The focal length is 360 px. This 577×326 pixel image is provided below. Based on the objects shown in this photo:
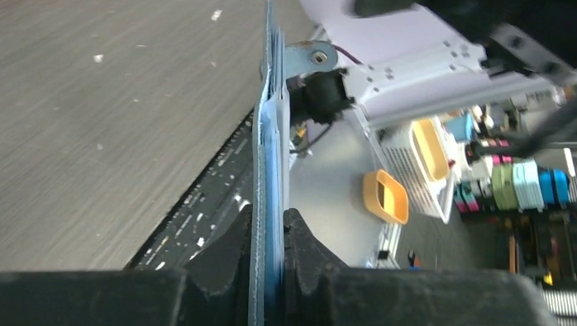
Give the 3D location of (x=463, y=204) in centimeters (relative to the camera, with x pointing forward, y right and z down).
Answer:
(513.5, 247.3, 58.8)

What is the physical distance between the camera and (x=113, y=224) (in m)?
0.390

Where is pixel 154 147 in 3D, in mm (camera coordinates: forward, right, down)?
(449, -171, -20)

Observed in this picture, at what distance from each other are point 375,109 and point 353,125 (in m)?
0.089

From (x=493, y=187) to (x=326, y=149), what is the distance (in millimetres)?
4686

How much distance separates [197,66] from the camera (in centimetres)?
53.2

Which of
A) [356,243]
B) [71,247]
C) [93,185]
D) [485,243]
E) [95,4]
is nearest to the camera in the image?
[71,247]

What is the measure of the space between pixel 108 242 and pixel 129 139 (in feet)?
0.401

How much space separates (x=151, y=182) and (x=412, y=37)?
64.7cm

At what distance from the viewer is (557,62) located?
17.4cm

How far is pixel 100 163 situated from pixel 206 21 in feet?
0.963

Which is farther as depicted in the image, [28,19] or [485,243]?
[485,243]

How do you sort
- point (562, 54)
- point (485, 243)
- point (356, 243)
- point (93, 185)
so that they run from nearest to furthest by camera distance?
point (562, 54) < point (93, 185) < point (356, 243) < point (485, 243)

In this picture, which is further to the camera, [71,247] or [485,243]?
[485,243]

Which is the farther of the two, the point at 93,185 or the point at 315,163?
the point at 315,163

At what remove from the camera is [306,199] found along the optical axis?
0.694m

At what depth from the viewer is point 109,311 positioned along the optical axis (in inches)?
1.22

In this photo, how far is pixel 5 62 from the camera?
33.2cm

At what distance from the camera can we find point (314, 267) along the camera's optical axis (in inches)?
3.20

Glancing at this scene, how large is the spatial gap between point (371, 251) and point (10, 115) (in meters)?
0.770

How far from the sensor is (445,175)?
106.8 cm

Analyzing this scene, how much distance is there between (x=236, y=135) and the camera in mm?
572

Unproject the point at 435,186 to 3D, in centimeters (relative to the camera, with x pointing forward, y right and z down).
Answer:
(108.4, 43.8, 7.0)
